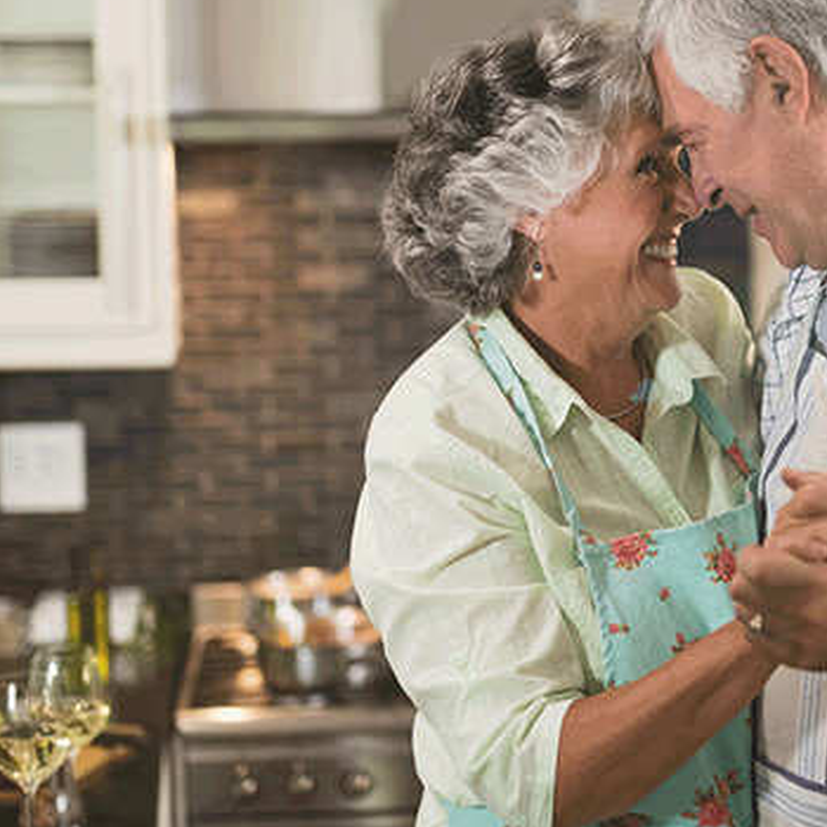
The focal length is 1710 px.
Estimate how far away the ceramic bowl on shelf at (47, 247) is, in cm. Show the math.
Edges: (0, 242), (99, 242)
Actual size ≈ 17.0 cm
Size in the image = 99 - 0 = 99 px
Depth = focal length × actual size / size in the image = 1710 × 17.0 / 99 = 293.6 cm
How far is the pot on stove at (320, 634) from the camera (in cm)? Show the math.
Edges: (253, 633), (379, 634)
Actual size ≈ 20.7 cm
Size in the image = √((379 - 253)² + (634 - 633)²) = 126 px
Depth = focal length × actual size / size in the image = 1710 × 20.7 / 126 = 280.9 cm
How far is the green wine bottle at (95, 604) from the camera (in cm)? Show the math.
Edges: (101, 549), (101, 678)
Actual size ≈ 22.5 cm
Size in the image = 678 - 549 = 129 px
Depth = focal length × actual size / size in the image = 1710 × 22.5 / 129 = 298.3 cm
